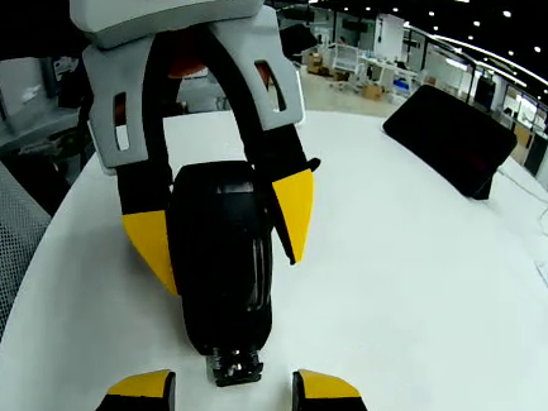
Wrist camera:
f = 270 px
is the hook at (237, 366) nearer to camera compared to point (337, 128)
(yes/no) yes
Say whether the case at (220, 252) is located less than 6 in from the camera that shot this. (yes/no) yes
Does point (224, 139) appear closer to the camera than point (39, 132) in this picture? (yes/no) yes
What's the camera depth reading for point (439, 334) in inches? 5.8 in
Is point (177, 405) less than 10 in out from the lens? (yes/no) yes
